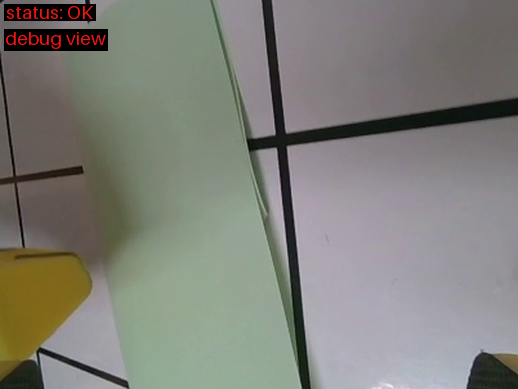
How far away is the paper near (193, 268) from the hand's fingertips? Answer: 10.0cm
